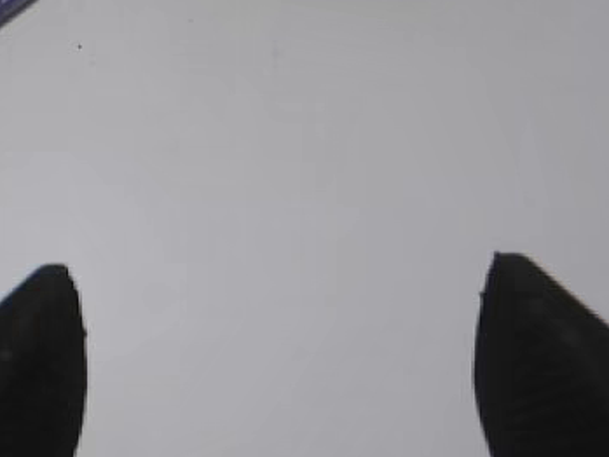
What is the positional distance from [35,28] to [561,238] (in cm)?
27.8

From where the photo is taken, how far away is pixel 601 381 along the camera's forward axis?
0.089 metres

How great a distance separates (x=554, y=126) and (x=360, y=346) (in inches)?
6.32

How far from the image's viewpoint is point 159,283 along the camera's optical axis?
0.367 m

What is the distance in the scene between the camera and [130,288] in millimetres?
365

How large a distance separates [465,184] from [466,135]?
0.029 metres

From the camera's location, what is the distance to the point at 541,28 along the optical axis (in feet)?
1.536

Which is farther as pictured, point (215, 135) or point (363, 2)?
point (363, 2)

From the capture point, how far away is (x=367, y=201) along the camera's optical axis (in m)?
0.399

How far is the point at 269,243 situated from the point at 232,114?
2.88 inches

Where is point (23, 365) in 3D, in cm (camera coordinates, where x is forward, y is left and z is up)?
(9.5, 3.1, -1.5)

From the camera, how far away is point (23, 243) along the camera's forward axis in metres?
0.369

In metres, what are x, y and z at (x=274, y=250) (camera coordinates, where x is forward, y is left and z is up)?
(0.381, 0.013, -0.010)

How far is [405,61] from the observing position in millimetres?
445

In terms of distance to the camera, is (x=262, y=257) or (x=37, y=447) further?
(x=262, y=257)

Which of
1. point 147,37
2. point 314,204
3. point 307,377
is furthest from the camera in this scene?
point 147,37

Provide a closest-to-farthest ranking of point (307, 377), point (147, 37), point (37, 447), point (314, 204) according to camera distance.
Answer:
point (37, 447)
point (307, 377)
point (314, 204)
point (147, 37)

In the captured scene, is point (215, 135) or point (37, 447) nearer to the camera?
point (37, 447)

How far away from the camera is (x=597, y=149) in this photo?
430 millimetres

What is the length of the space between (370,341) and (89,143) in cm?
15.8

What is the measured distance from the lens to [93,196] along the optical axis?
38.4 cm

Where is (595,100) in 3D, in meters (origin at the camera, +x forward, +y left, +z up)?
(0.446, -0.152, 0.067)

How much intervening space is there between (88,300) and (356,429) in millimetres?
121
